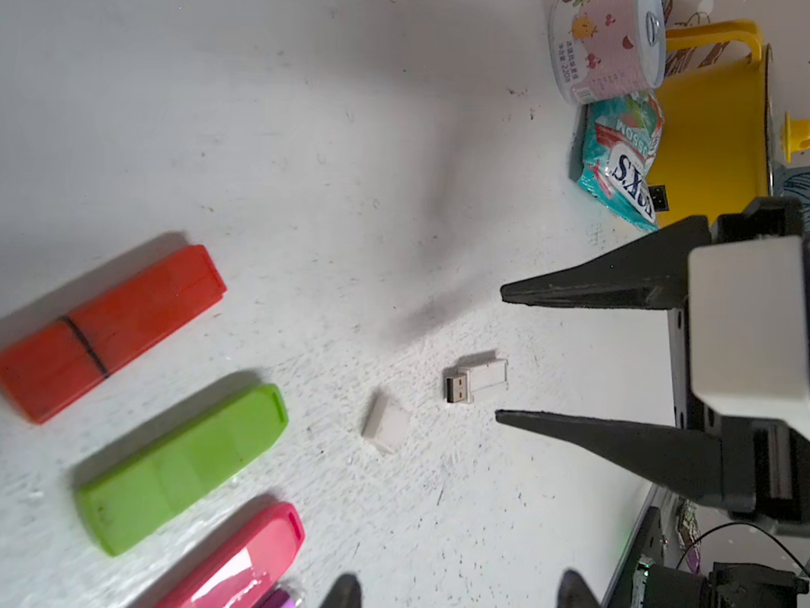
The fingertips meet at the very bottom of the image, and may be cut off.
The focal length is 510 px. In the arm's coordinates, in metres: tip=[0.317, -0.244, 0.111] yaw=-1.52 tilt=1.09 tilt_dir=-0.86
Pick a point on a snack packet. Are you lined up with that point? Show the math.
Snack packet: pixel (622, 165)
Where the gripper would land if lowered straight down: (178, 512)
Gap right in the image ≈ 0.319 m
Gap up in the image ≈ 0.184 m
Image right, in the arm's axes = (cos(yaw), sin(yaw)) = (cos(-1.52), sin(-1.52)) = (0.051, -0.999)
Image up, in the arm's axes = (-sin(yaw), cos(yaw)) = (0.999, 0.051)
Move = gap right * image right + gap up * image up = 0.319 * (0.051, -0.999) + 0.184 * (0.999, 0.051) = (0.200, -0.309) m
Target = tip + move = (0.317, -0.244) + (0.200, -0.309) = (0.517, -0.553) m
Length of the move = sqrt(0.200^2 + (-0.309)^2) = 0.368 m
Lined up (within 0.02 m)? 0.368 >= 0.02, so no
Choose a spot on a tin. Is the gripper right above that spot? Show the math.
Tin: pixel (603, 36)
Where the gripper would land if lowered straight down: (178, 512)
Gap right in the image ≈ 0.246 m
Gap up in the image ≈ 0.244 m
Image right, in the arm's axes = (cos(yaw), sin(yaw)) = (cos(-1.52), sin(-1.52)) = (0.051, -0.999)
Image up, in the arm's axes = (-sin(yaw), cos(yaw)) = (0.999, 0.051)
Move = gap right * image right + gap up * image up = 0.246 * (0.051, -0.999) + 0.244 * (0.999, 0.051) = (0.256, -0.233) m
Target = tip + move = (0.317, -0.244) + (0.256, -0.233) = (0.573, -0.477) m
Length of the move = sqrt(0.256^2 + (-0.233)^2) = 0.346 m
Lined up (within 0.02 m)? 0.346 >= 0.02, so no
